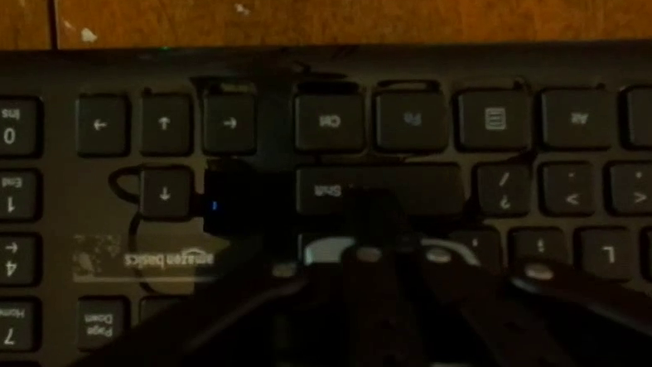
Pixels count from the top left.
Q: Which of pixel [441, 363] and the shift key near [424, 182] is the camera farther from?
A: The farther one is the shift key near [424, 182].
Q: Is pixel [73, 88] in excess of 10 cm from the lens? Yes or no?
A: Yes
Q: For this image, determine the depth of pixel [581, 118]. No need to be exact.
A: Somewhere near 19 cm.
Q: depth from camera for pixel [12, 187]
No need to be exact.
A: Its depth is about 17 cm.
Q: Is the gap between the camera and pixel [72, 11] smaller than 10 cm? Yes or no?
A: No
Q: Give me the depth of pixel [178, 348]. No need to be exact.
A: Estimated at 10 cm.
